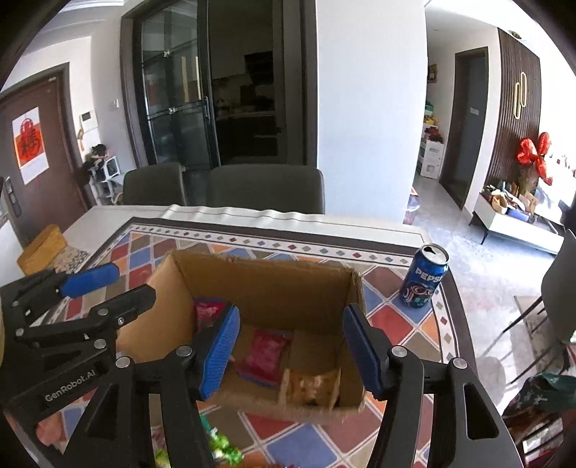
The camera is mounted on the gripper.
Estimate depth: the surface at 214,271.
Around 26.0 centimetres.

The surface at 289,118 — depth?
Around 128.5 centimetres.

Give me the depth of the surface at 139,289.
Around 11.7 centimetres.

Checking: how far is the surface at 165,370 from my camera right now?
Around 6.1 centimetres.

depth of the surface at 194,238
Around 53.0 centimetres.

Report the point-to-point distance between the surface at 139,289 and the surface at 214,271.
Around 14.3 centimetres.

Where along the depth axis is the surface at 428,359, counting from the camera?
Around 26.7 centimetres.

